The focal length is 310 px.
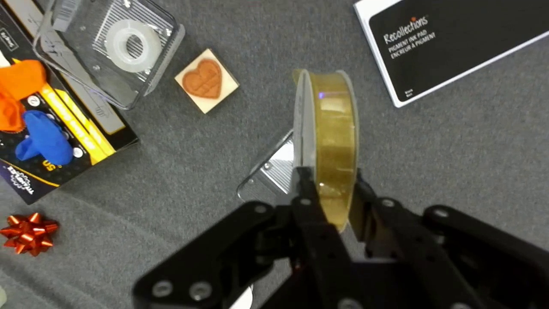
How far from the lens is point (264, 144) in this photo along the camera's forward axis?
0.39 m

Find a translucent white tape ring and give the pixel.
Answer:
[116,46]

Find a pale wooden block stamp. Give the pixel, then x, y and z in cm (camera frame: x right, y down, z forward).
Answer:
(205,81), at (-7.6, -8.3, 34.8)

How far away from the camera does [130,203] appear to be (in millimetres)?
425

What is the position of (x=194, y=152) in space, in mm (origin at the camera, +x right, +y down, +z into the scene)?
(-101, -4, 400)

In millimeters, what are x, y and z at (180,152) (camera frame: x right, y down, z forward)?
(-119, -5, 400)

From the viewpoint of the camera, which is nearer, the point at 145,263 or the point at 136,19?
the point at 136,19

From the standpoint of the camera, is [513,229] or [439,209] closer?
[439,209]

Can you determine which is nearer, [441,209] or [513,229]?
[441,209]

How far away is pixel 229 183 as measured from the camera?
0.41 metres

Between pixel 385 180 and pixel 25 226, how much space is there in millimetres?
468

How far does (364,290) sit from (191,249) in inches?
2.09

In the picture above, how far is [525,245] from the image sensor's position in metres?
0.10

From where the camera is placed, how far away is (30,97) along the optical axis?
314 millimetres

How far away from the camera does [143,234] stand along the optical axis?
441 millimetres

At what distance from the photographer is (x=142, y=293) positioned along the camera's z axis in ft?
0.27

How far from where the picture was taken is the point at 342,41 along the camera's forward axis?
1.146 ft

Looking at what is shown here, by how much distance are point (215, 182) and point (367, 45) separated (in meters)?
0.25
